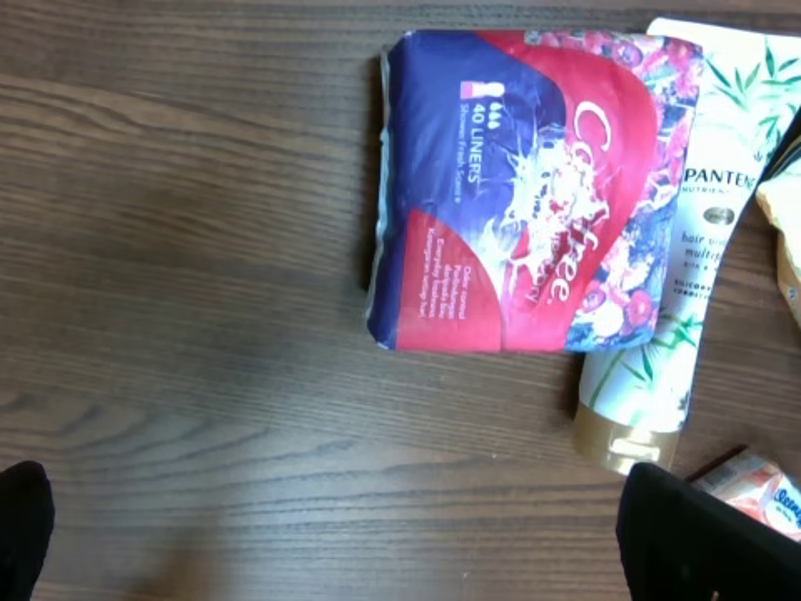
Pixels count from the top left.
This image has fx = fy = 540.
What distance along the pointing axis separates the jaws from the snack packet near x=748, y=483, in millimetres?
approx. 156 mm

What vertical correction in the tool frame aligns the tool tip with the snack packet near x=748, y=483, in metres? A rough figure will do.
0.15 m down

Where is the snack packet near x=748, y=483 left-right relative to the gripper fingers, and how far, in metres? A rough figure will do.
0.24 m to the right

